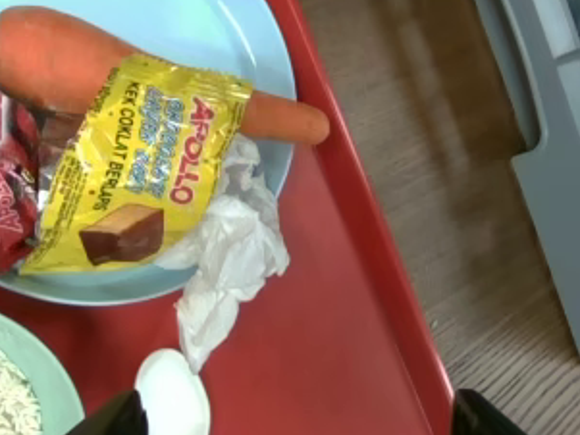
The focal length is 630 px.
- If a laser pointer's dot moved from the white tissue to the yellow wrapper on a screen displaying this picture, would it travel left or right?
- Left.
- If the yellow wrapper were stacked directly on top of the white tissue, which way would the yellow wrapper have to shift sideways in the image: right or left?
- Right.
